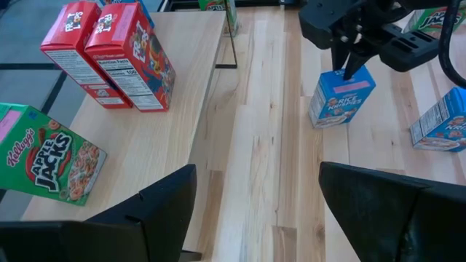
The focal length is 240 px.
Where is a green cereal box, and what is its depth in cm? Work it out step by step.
Pixel: (51, 160)
Opposite edges: (38, 195), (55, 120)
Span in the image = sqrt((55 - 38)**2 + (195 - 120)**2) = 77 px
Physical span ~ 7.5 cm
Depth = focal length * physical span / span in the image = 240 * 7.5 / 77 = 23.4 cm
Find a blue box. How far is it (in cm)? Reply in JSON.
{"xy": [340, 95], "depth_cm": 36.0}
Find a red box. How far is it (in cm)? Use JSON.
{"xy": [124, 47], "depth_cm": 23.8}
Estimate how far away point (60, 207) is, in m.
0.29
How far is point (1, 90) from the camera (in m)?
1.77
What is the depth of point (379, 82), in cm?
48.5
